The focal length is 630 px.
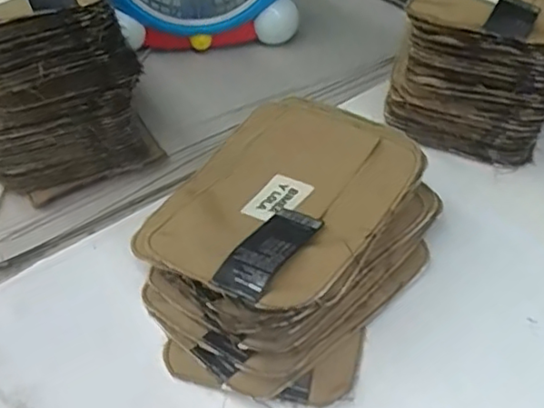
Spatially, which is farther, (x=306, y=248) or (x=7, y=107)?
(x=7, y=107)

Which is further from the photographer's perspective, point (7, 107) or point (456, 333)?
point (7, 107)

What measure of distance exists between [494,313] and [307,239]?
14.7cm

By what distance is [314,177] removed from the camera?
48.0 centimetres

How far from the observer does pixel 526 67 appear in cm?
50.2

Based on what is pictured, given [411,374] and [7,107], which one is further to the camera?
[7,107]

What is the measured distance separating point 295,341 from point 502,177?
0.262m

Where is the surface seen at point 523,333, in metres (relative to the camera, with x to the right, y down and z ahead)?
(0.175, 0.090, 0.454)

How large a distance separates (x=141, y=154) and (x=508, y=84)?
1.055ft

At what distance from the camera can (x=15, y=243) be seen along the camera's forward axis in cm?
51.8

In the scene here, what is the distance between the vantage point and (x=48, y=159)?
0.532 m

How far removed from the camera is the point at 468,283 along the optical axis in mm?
478

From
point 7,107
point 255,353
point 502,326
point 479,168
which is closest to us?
point 255,353

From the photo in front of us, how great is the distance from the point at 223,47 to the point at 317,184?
0.327 metres

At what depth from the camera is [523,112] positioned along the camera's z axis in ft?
1.741

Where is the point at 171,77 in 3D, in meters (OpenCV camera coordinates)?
(-0.124, -0.155, 0.764)

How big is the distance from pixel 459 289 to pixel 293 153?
15.9cm

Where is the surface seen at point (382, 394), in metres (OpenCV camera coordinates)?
(0.070, 0.121, 0.415)

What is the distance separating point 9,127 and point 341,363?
1.064 feet

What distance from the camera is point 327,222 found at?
0.447 m

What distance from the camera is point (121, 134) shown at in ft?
1.793

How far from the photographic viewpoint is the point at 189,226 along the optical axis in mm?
446

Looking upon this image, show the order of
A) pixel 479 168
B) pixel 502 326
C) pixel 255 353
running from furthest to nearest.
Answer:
1. pixel 479 168
2. pixel 502 326
3. pixel 255 353
